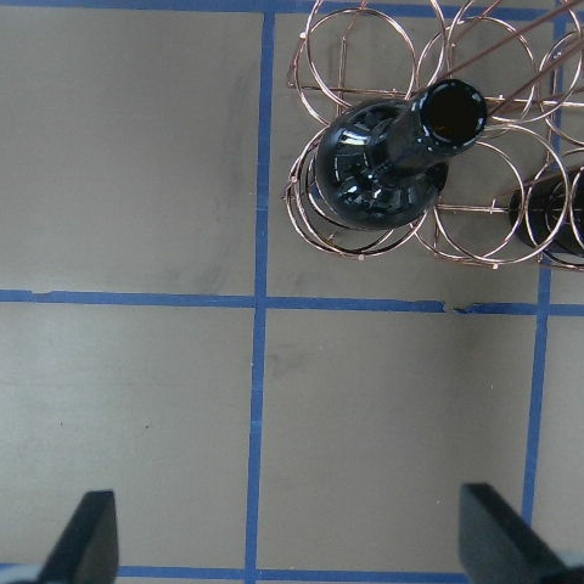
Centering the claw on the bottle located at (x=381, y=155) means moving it 53 mm to the right and 113 mm up.
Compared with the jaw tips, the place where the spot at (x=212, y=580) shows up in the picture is lower.
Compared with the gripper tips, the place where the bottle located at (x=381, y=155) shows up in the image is higher.
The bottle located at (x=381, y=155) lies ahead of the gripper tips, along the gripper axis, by 116 mm.
